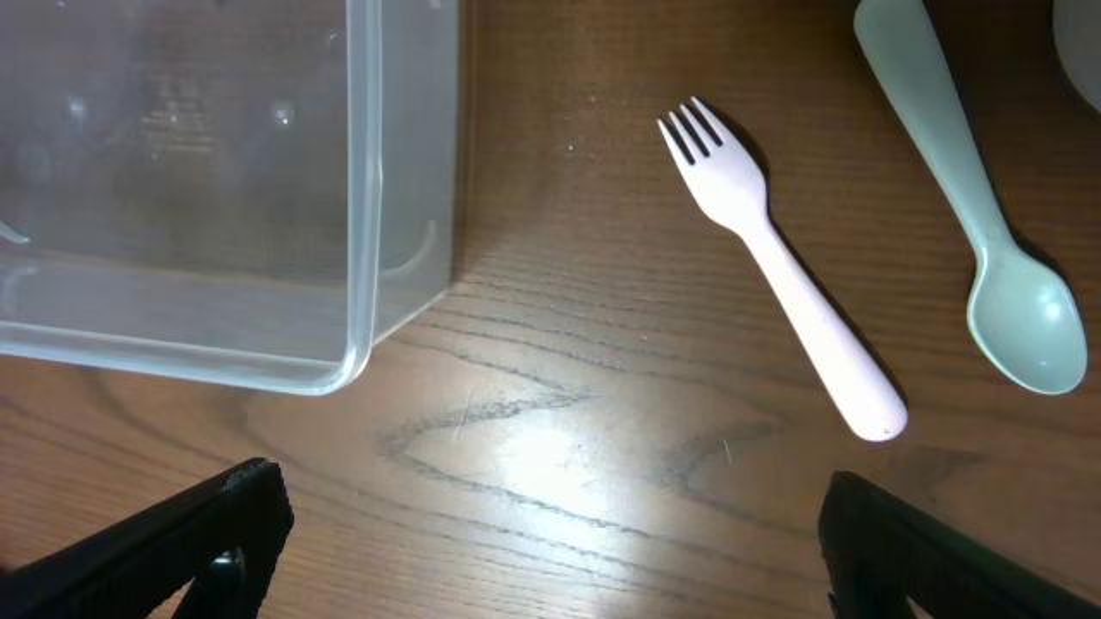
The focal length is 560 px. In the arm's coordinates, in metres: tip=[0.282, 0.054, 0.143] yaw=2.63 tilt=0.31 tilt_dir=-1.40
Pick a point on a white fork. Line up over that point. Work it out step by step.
White fork: at (719, 172)
Where the gripper would land: (617, 321)
Error right in the image ≈ 0.039 m
Error up in the image ≈ 0.063 m
Image right, in the arm's axes = (cos(yaw), sin(yaw)) = (cos(2.63), sin(2.63)) = (-0.872, 0.490)
Image up, in the arm's axes = (-sin(yaw), cos(yaw)) = (-0.490, -0.872)
Move = error right × image right + error up × image up = 0.039 × (-0.872, 0.490) + 0.063 × (-0.490, -0.872) = (-0.065, -0.036) m
Target = tip + move = (0.282, 0.054) + (-0.065, -0.036) = (0.217, 0.018) m
Distance to move = √((-0.065)² + (-0.036)²) = 0.074 m
Lined up already (within 0.02 m)? 0.074 ≥ 0.02, so no
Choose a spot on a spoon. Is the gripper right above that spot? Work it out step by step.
Spoon: at (1022, 312)
Where the gripper would land: (617, 321)
Error right in the image ≈ 0.148 m
Error up in the image ≈ 0.013 m
Image right, in the arm's axes = (cos(yaw), sin(yaw)) = (cos(2.63), sin(2.63)) = (-0.872, 0.490)
Image up, in the arm's axes = (-sin(yaw), cos(yaw)) = (-0.490, -0.872)
Move = error right × image right + error up × image up = 0.148 × (-0.872, 0.490) + 0.013 × (-0.490, -0.872) = (-0.135, 0.061) m
Target = tip + move = (0.282, 0.054) + (-0.135, 0.061) = (0.147, 0.115) m
Distance to move = √((-0.135)² + 0.061²) = 0.148 m
Lined up (within 0.02 m)? 0.148 ≥ 0.02, so no
